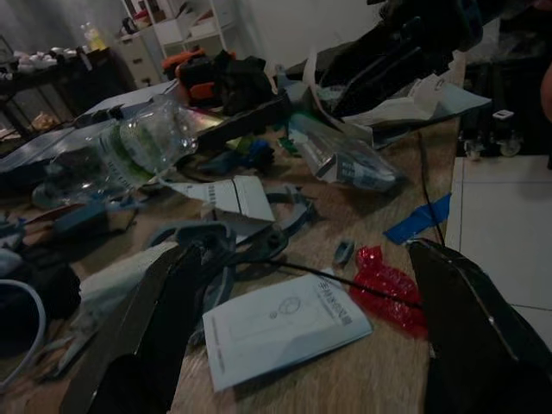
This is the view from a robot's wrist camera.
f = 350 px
- Estimate the camera's range to the paper slip at pixel (284, 325). Roughly is fine.
- 20 centimetres
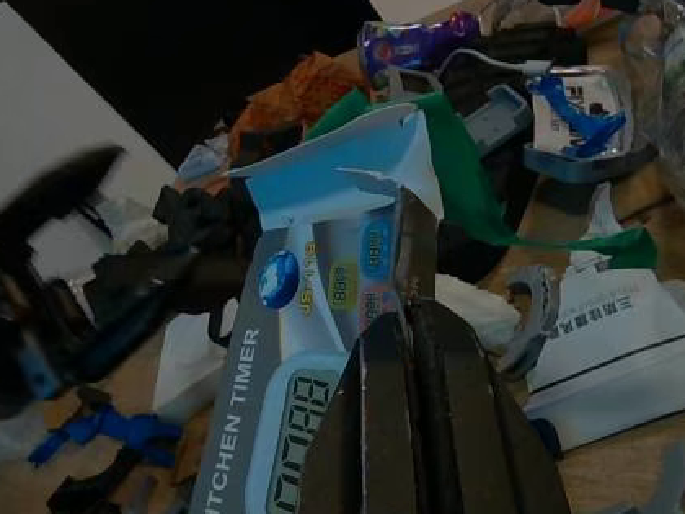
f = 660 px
- Estimate the camera's range to the spot at pixel (594, 23). Roughly is fine.
- 45 centimetres
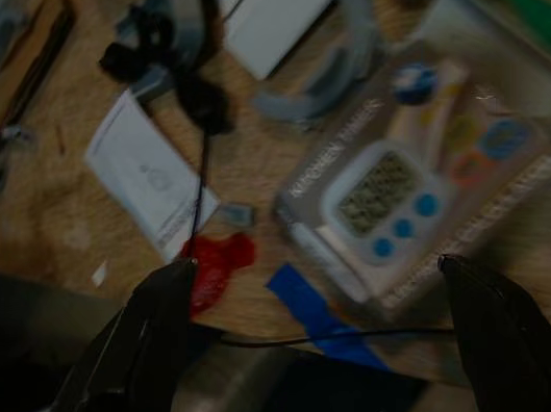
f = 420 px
- Estimate the camera's range to the spot at pixel (241, 125). Roughly is fine.
- 19 centimetres
